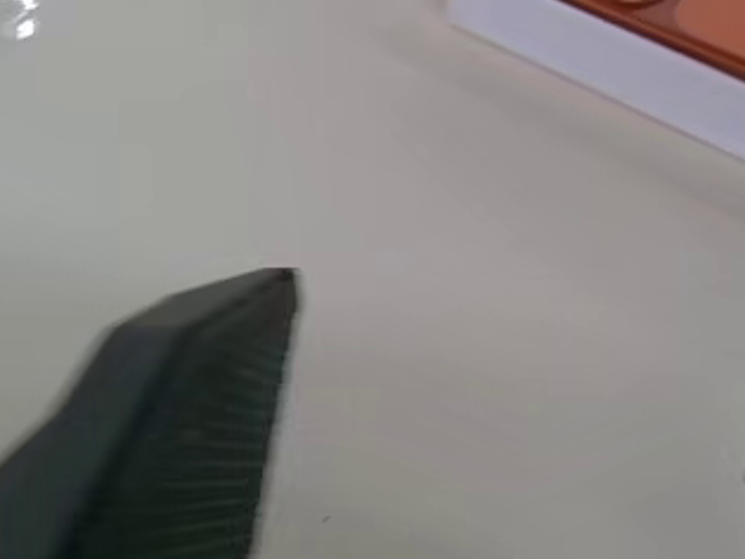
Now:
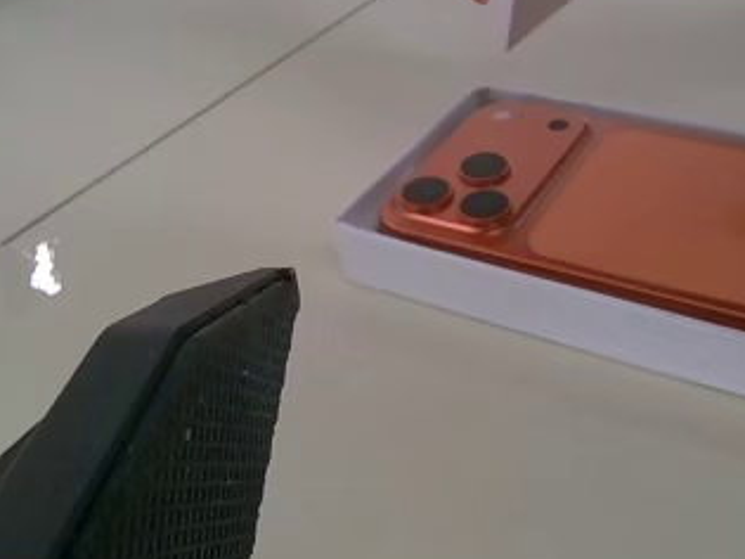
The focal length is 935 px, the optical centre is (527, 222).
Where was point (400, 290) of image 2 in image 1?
[512, 44]
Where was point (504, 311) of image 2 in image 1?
[631, 87]
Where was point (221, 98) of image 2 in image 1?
out of view
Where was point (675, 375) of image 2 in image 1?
out of view
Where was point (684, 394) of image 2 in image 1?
out of view
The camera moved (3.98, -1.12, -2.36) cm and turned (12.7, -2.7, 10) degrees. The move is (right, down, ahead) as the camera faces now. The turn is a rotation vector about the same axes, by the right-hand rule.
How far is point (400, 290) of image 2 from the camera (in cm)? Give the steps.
Match in image 1: (512, 44)
Lens distortion: small
Without the rotation = (512, 44) rotated by (-12.7, 2.7, -10) degrees = (544, 254)
Parallax in x = 544 - 400 = 144 px
Pixels from centre = 544 - 527 = 17 px
Depth = (focal length · move right - pixels from centre · move ahead) / parallax = (935 · 3.98 - 17 · (-2.36)) / 144 = (3721.3 - (-40.12)) / 144 = 3761.42 / 144 = 26.1 cm
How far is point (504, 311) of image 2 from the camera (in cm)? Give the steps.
Match in image 1: (631, 87)
Lens distortion: small
Without the rotation = (631, 87) rotated by (-12.7, 2.7, -10) degrees = (668, 274)
Parallax in x = 668 - 504 = 164 px
Pixels from centre = 668 - 527 = 141 px
Depth = (focal length · move right - pixels from centre · move ahead) / parallax = (935 · 3.98 - 141 · (-2.36)) / 164 = (3721.3 - (-332.76)) / 164 = 4054.06 / 164 = 24.7 cm
